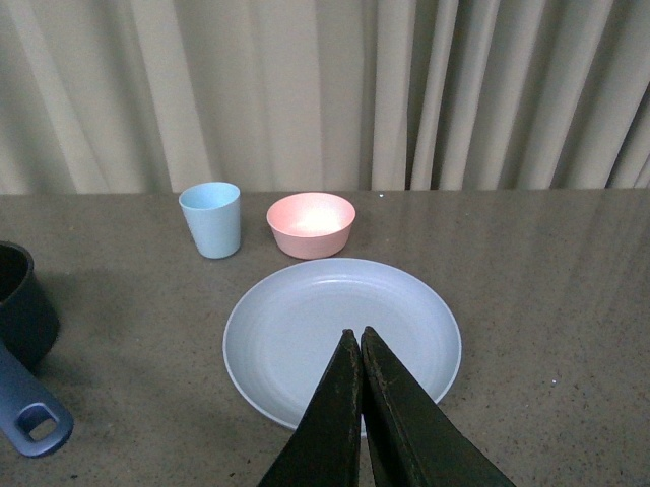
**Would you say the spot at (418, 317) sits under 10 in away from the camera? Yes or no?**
no

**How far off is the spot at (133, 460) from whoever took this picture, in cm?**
around 31.4 cm

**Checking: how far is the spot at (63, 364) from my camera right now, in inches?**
around 15.5 in

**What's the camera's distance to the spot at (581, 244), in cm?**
around 56.6 cm

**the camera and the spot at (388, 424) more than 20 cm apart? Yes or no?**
no

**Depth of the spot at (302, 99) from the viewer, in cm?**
around 61.2 cm

